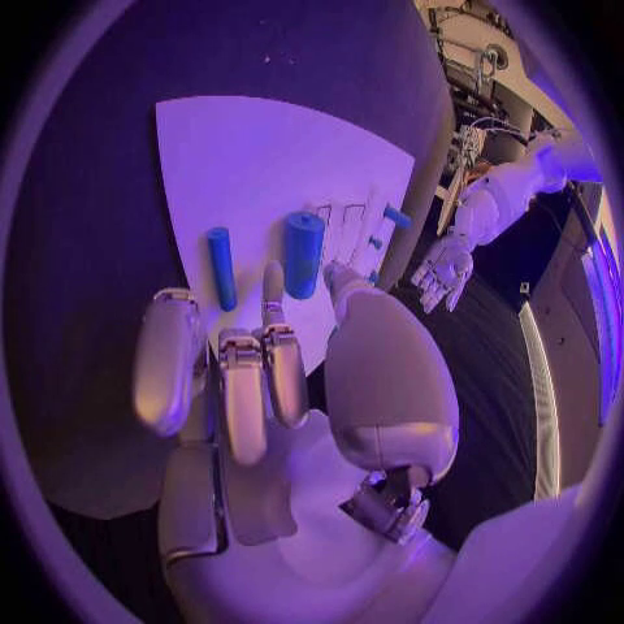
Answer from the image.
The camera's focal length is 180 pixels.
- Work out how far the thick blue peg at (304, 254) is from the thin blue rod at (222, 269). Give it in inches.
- My estimate is 2.5 inches.
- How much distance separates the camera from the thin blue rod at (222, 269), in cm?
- The camera is 10.3 centimeters from the thin blue rod at (222, 269).
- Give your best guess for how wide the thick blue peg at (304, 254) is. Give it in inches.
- 1.1 inches
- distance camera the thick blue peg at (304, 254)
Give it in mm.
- It's roughly 134 millimeters from the lens.
